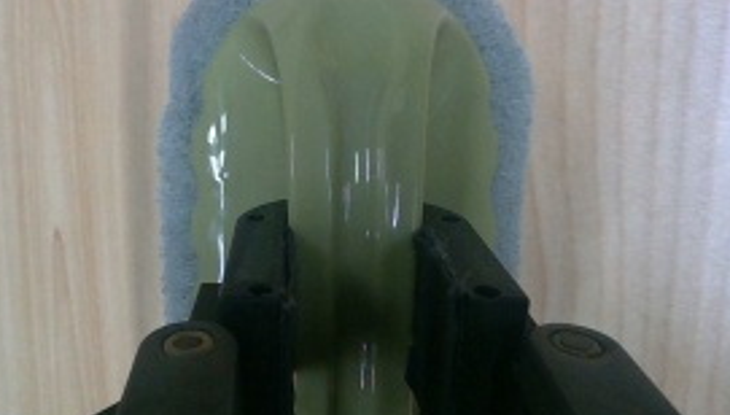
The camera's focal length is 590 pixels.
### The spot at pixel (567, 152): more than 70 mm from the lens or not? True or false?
true

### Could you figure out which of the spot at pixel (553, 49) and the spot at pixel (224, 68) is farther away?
The spot at pixel (553, 49) is further.

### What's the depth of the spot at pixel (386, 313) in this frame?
The spot at pixel (386, 313) sits about 97 mm away.

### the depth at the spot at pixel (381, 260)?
The depth is 96 mm.

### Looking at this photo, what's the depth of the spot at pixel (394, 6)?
The depth is 102 mm.

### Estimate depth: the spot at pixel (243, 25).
Looks like 102 mm.

